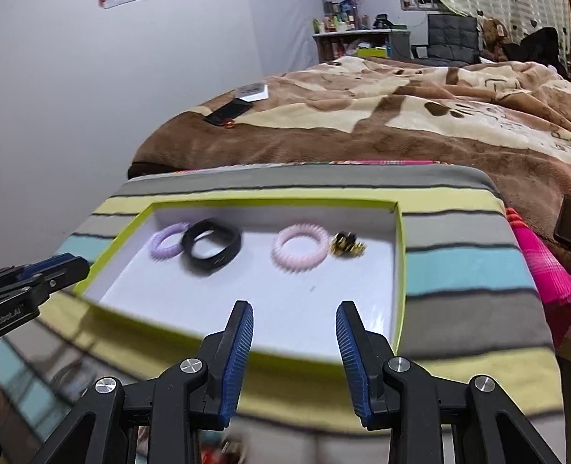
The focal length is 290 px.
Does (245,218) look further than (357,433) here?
Yes

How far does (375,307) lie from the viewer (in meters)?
0.20

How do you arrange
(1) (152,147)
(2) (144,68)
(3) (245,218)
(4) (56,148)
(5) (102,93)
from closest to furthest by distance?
(3) (245,218), (1) (152,147), (4) (56,148), (5) (102,93), (2) (144,68)

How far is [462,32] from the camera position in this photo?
153.0cm

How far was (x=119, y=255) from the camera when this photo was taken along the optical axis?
281mm

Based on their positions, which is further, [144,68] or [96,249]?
[144,68]

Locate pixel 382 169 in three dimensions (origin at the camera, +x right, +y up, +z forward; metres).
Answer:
(0.120, 0.078, 0.340)

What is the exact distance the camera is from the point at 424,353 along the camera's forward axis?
0.16 m

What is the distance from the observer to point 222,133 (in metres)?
0.75

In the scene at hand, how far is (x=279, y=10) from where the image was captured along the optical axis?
1.78m

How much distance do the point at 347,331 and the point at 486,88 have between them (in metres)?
1.19

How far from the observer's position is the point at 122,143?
136.3 cm

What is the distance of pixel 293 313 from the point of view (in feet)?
0.68

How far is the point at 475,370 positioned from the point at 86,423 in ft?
0.63

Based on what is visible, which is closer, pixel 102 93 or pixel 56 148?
pixel 56 148

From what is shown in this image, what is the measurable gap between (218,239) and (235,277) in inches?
2.36

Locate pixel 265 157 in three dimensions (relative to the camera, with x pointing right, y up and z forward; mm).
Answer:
(-41, 154, 588)

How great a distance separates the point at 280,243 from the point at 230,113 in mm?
735

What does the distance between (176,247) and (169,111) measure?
5.016 ft

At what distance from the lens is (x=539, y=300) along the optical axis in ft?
0.52

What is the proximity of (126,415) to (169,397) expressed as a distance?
0.057 ft

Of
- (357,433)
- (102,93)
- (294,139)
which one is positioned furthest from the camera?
(102,93)

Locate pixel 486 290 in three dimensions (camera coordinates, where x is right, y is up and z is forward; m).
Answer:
(0.151, -0.044, 0.178)
